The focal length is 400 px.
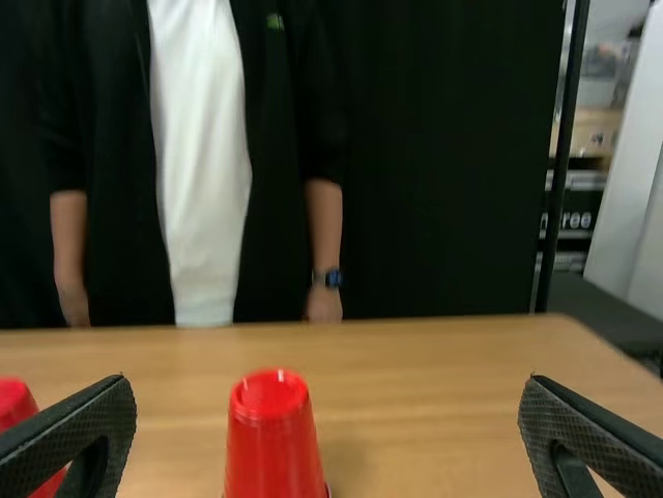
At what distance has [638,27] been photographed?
6.959 feet

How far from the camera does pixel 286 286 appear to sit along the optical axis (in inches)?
28.94

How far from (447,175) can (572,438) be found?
33.76 inches

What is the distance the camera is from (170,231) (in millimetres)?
672

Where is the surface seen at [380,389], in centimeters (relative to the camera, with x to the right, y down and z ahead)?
(7.1, 17.7, 51.1)

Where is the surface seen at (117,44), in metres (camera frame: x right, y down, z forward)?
(-0.312, -0.311, 0.598)

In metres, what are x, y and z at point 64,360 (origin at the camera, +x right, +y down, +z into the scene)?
(-0.377, 0.159, 0.576)

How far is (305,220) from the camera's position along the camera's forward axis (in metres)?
0.728

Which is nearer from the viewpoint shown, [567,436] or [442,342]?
[567,436]

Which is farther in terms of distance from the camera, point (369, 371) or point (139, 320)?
point (139, 320)

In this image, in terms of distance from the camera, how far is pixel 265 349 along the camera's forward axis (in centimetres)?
60.7

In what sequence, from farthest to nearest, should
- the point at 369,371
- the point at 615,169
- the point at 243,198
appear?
1. the point at 615,169
2. the point at 243,198
3. the point at 369,371

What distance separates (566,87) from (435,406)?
2.883 ft

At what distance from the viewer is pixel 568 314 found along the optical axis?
1667mm

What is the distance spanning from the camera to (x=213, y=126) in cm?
64.0

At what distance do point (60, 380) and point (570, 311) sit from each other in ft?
5.987

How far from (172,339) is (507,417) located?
0.485 metres

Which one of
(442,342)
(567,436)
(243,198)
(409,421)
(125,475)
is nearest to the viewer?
(567,436)

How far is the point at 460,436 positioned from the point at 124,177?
23.89 inches

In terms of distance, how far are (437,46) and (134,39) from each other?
57.2 centimetres

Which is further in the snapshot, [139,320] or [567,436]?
[139,320]

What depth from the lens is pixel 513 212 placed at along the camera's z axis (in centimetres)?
92.3

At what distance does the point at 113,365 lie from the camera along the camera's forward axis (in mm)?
561
